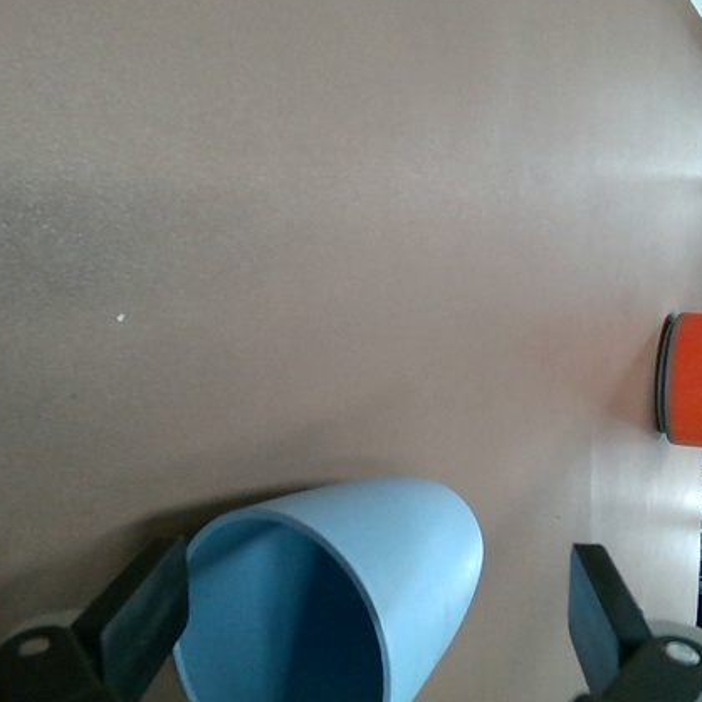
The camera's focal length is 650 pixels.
In the left-right direction, how far is the cup near column 333, row 612 from the fingers, in cm? Tell me briefly.
Should be 2cm to the left.
How far ahead of the fingertips is the cup near column 333, row 612, measured along the gripper's pointing direction, in cm? Tell me briefly.
6cm along the approach axis.
How much do I need to move up or down, in my own frame, to center the gripper on the cup near column 333, row 612, in cm? Answer in a sentence.
It's 4cm down.
